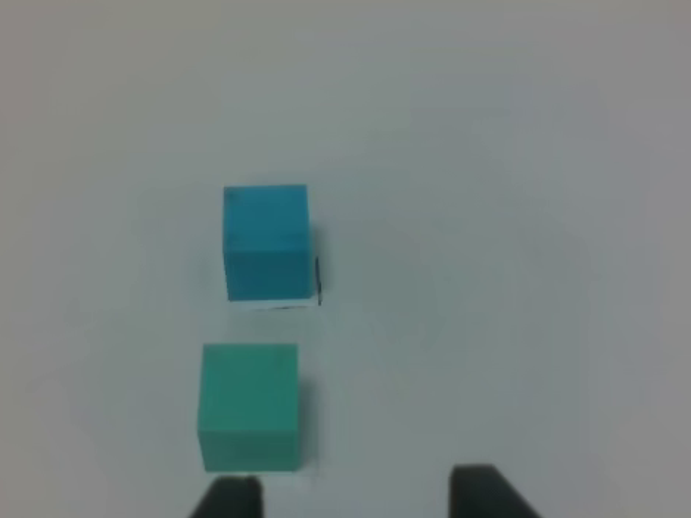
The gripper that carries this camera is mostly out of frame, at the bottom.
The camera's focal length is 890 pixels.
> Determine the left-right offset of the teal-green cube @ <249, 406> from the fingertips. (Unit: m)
0.024 m left
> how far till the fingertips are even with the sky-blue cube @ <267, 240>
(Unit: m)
0.288 m
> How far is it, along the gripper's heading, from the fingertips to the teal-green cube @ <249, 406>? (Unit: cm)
21.6 cm
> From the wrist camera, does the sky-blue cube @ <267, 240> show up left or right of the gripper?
left
